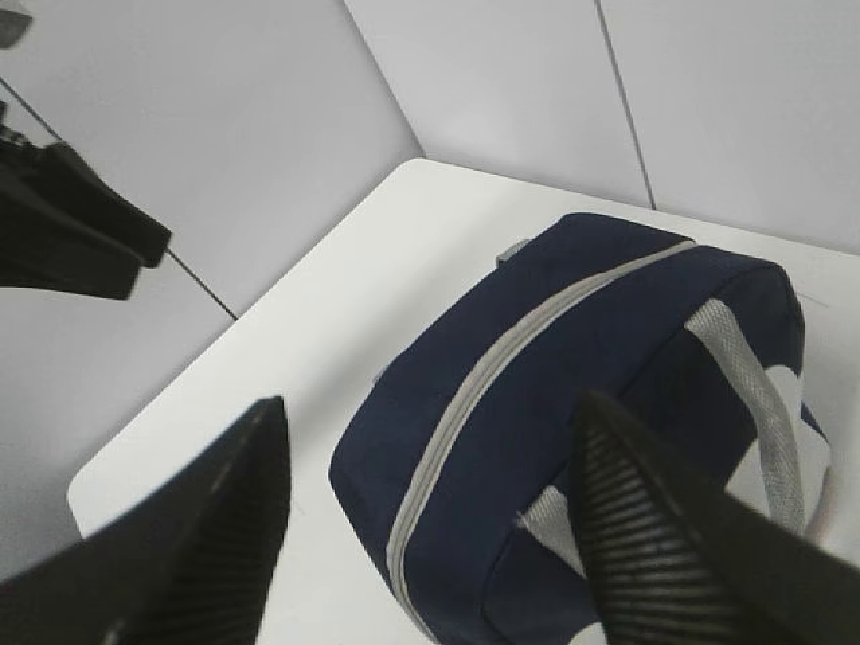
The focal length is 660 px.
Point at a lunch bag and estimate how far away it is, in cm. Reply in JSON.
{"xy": [590, 362], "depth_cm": 28.9}
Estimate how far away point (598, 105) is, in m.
0.611
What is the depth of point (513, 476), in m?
0.271
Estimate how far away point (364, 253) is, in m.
0.864
